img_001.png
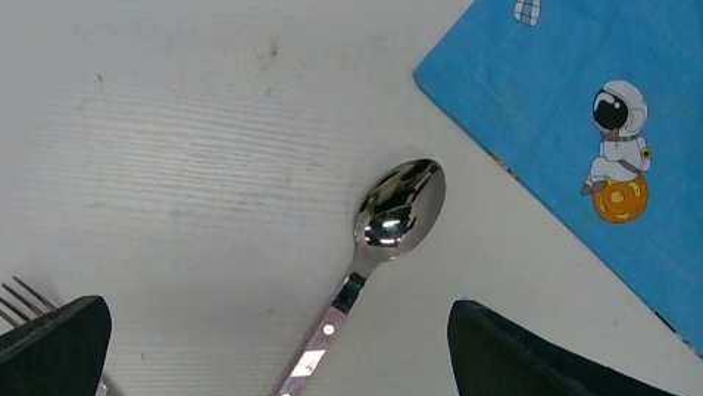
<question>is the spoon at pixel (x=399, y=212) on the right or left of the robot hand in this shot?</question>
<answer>right</answer>
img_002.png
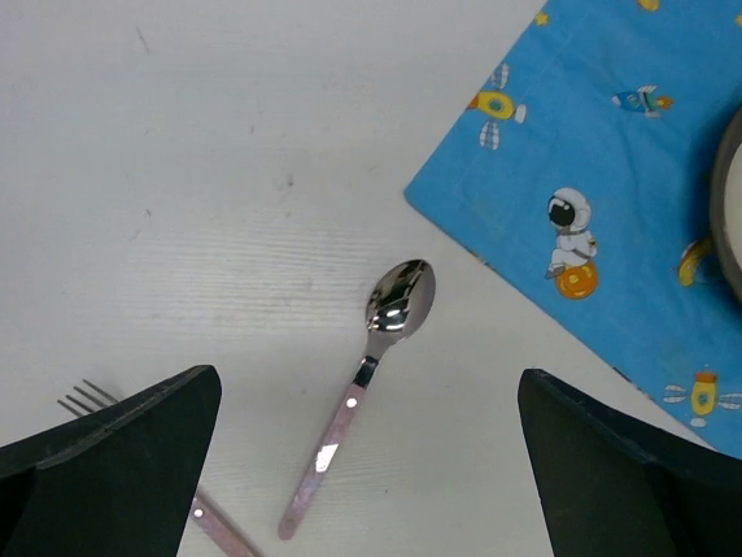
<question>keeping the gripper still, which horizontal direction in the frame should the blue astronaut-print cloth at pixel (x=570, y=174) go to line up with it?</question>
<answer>left</answer>
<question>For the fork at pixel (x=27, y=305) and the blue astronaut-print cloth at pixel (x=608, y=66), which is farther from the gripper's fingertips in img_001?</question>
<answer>the blue astronaut-print cloth</answer>
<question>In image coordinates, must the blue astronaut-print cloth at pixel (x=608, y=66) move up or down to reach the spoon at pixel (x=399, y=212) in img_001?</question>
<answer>down</answer>
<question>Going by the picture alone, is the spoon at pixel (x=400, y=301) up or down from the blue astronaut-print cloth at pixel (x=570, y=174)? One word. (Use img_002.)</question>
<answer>down</answer>
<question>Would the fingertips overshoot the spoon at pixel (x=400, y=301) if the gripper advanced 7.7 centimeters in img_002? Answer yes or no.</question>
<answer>no</answer>
